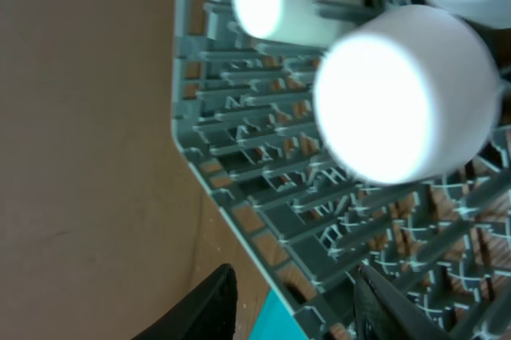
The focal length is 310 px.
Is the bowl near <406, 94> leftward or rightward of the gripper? Right.
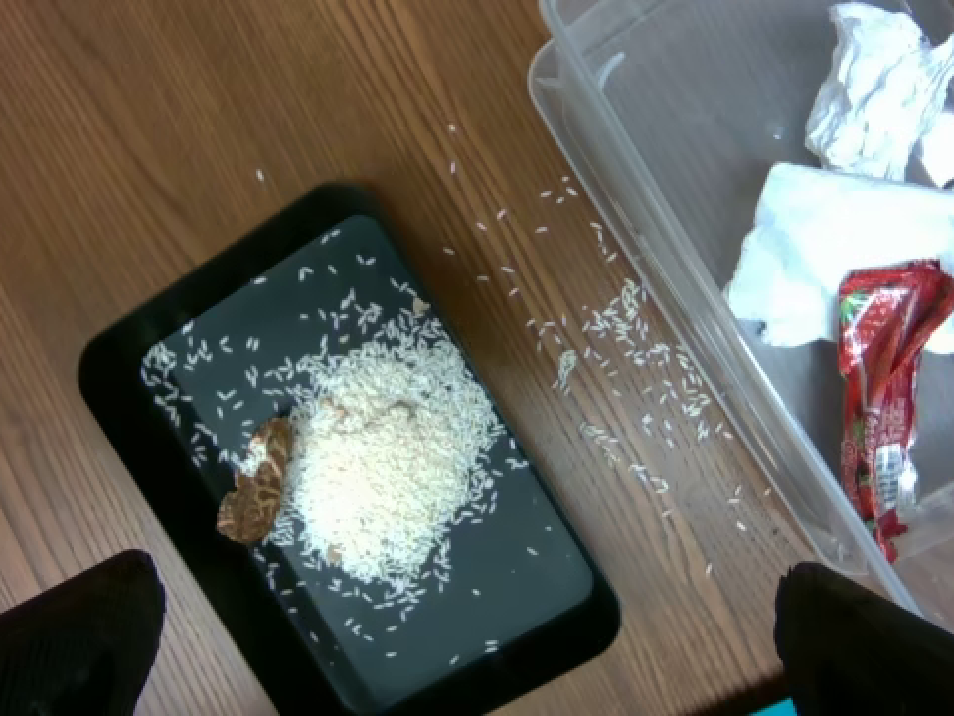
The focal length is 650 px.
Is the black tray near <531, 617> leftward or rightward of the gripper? Right.
